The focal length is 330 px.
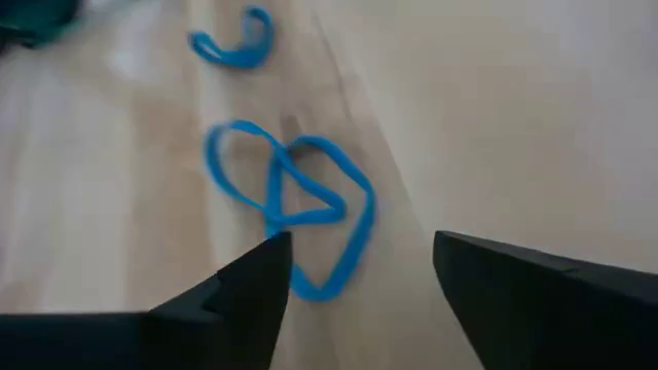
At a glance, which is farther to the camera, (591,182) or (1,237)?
(1,237)

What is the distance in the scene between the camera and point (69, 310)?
0.515 feet

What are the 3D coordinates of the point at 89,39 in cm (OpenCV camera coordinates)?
(-18.1, -11.1, 24.8)

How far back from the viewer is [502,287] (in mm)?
72

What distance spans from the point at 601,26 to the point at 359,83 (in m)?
0.100

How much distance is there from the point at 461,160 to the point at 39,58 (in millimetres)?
320

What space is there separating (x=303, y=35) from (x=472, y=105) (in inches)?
3.89

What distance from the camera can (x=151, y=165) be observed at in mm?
178

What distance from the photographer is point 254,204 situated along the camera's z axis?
150 millimetres

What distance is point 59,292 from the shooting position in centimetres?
16.3

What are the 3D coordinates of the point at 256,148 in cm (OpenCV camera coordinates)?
(-3.6, -1.9, 16.1)

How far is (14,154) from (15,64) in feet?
0.330

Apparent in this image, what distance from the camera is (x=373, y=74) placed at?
15.8 centimetres

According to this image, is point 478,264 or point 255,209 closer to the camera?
point 478,264

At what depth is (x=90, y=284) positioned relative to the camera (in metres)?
0.159

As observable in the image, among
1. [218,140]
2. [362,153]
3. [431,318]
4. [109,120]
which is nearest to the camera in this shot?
[431,318]

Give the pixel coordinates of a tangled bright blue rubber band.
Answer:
(293, 206)

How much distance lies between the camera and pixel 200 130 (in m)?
0.177
